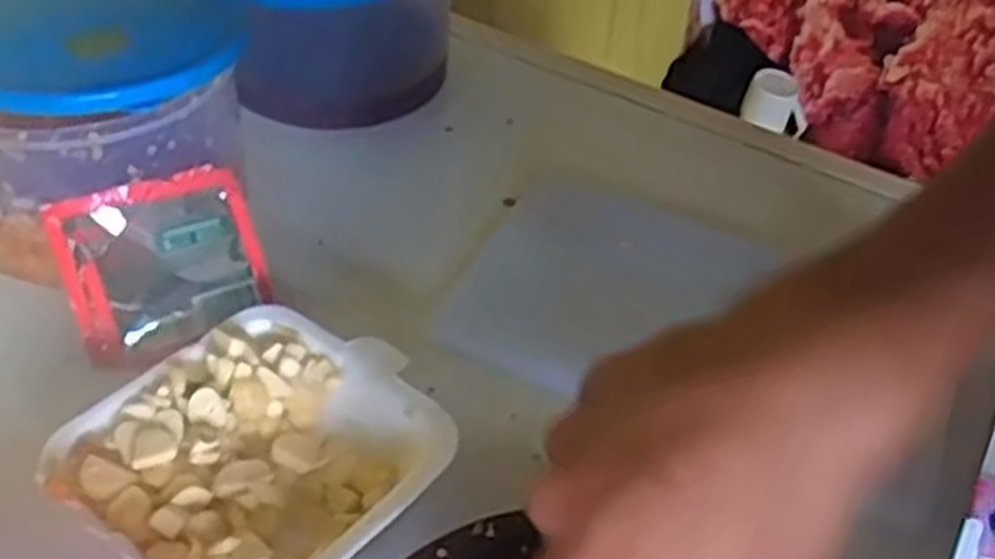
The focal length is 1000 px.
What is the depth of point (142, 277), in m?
0.46
